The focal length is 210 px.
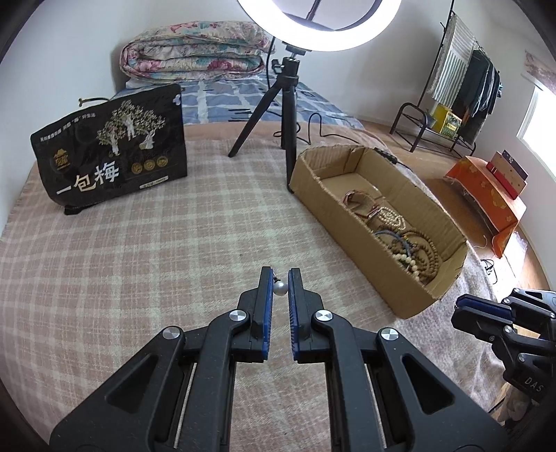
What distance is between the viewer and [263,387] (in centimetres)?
14.4

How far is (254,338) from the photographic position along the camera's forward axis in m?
0.070

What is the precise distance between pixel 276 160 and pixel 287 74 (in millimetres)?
164

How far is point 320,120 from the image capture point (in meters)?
0.614

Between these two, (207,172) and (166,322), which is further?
(207,172)

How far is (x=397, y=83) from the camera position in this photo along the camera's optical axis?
1525 mm

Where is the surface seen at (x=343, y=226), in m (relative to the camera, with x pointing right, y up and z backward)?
(0.076, -0.008, -0.241)

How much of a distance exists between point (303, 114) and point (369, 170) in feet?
1.212

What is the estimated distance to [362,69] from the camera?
138.9cm

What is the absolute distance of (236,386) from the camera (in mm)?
141

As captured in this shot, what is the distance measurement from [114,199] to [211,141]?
0.217m

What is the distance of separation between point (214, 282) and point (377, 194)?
0.305 m

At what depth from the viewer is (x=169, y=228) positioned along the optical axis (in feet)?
0.782

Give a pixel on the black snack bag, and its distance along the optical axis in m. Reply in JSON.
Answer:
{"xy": [111, 167], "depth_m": 0.222}

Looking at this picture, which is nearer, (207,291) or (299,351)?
(299,351)

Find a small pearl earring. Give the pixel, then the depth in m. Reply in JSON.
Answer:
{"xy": [280, 289], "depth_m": 0.126}

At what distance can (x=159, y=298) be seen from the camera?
0.181 m

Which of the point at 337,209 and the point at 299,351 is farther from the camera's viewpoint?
the point at 337,209

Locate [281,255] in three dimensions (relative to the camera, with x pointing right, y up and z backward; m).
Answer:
(0.003, -0.042, -0.244)
